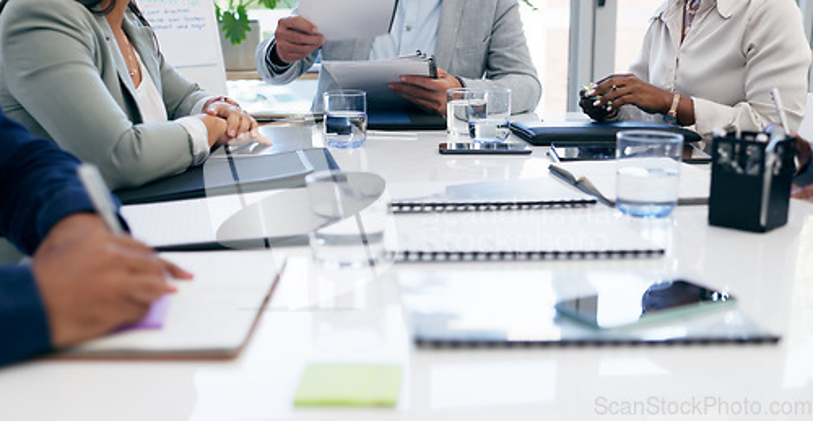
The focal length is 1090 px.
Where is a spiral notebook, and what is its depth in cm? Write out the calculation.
Position in the image: (539, 317)
Edge pixels: (402, 301), (776, 337)
Apparent size = √((776 - 402)² + (337 - 301)²) = 376 px
Actual size ≈ 31.3 cm
Distance from the camera = focal length × actual size / apparent size = 1090 × 31.3 / 376 = 90.7 cm
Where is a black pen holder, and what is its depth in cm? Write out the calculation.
Position in the image: (750, 182)
Edge pixels: (745, 230), (755, 132)
Apparent size = √((755 - 745)² + (230 - 132)²) = 99 px
Actual size ≈ 10.2 cm
Distance from the camera = focal length × actual size / apparent size = 1090 × 10.2 / 99 = 112.3 cm
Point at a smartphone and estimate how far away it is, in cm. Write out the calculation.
Position in the image: (643, 304)
Edge pixels: (556, 311), (730, 296)
Apparent size = √((730 - 556)² + (311 - 296)²) = 175 px
Actual size ≈ 14.7 cm
Distance from the camera = focal length × actual size / apparent size = 1090 × 14.7 / 175 = 91.6 cm
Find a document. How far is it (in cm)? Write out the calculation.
Position in the image: (521, 234)
Edge pixels: (387, 238), (664, 241)
Apparent size = √((664 - 387)² + (241 - 238)²) = 277 px
Actual size ≈ 28.2 cm
Distance from the camera = focal length × actual size / apparent size = 1090 × 28.2 / 277 = 111.0 cm
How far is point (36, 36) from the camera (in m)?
1.436
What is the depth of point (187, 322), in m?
0.887
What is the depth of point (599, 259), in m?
1.043
